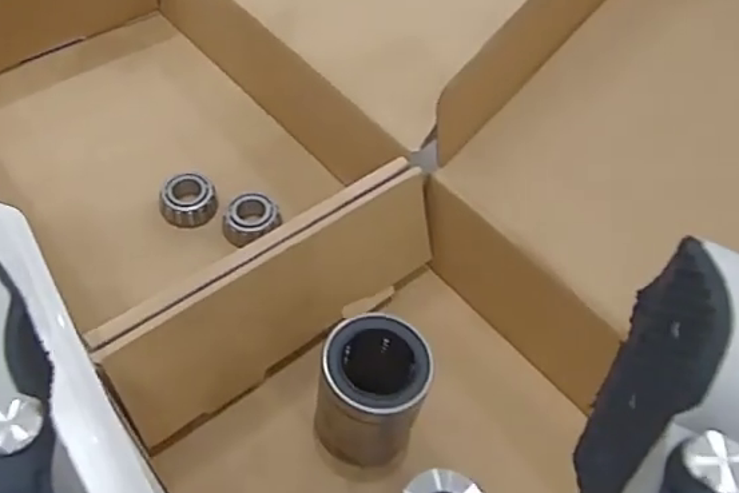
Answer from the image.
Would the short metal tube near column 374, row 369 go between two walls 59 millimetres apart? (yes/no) yes
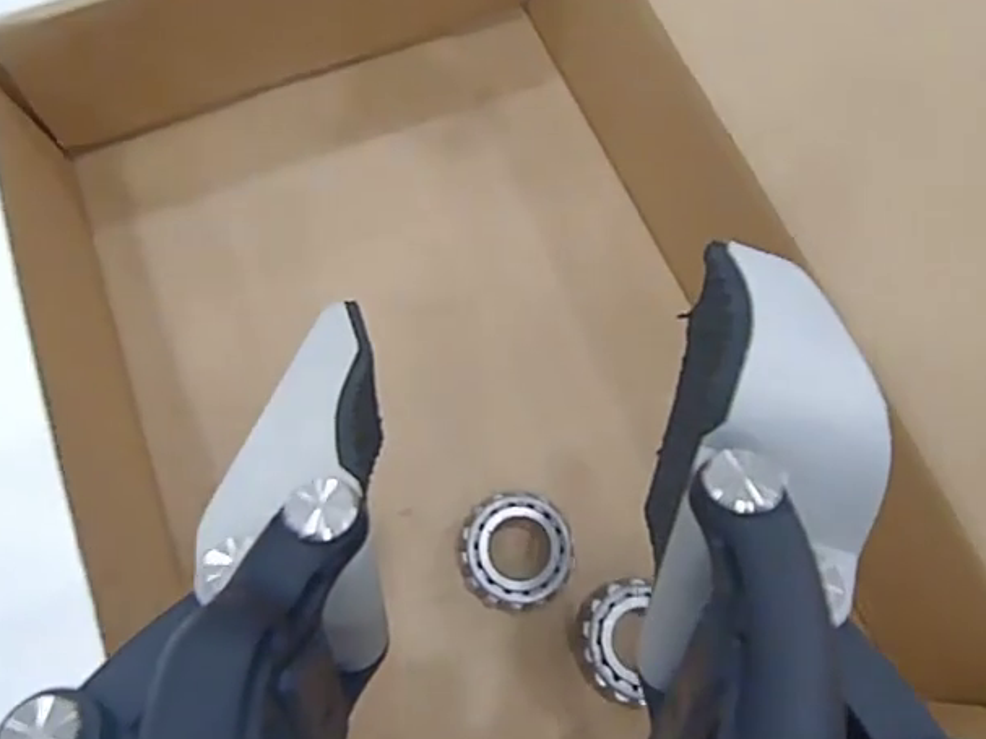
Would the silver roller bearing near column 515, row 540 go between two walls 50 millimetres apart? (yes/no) yes
